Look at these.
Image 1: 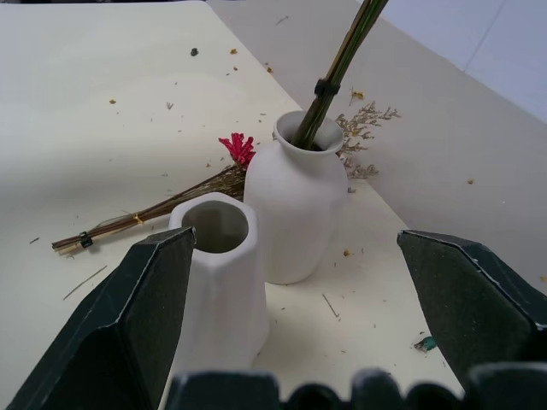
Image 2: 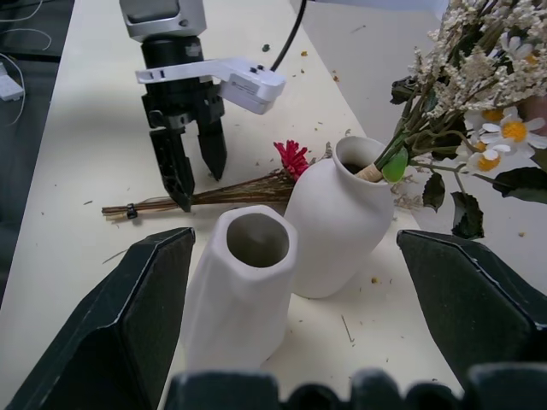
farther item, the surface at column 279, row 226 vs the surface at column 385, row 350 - The surface at column 385, row 350.
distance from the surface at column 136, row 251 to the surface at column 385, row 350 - 10.7 inches.
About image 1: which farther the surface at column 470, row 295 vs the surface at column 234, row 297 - The surface at column 234, row 297.
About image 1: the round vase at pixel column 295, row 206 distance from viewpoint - 8.8 inches.
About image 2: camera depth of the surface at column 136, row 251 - 2.9 inches.
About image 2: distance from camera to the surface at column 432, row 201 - 7.2 inches.
